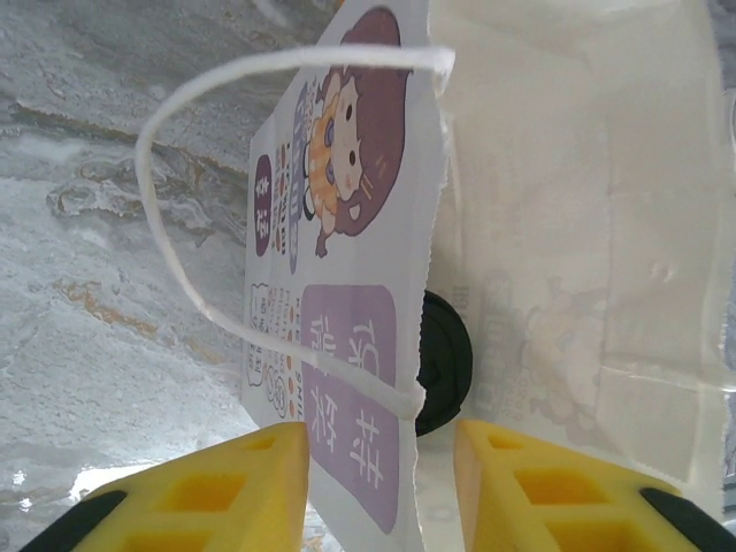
Depth to the surface at <368, 527>, please.
a) 13.2cm
b) 138.5cm
c) 28.9cm
d) 63.3cm
=> a
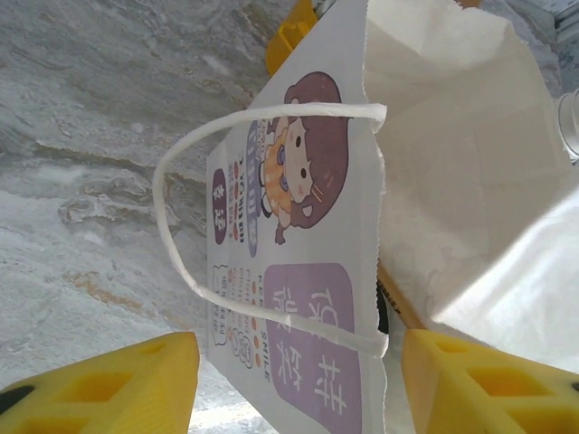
Depth to the surface at <507, 156>, please.
a) 71.0cm
b) 20.2cm
c) 37.8cm
=> b
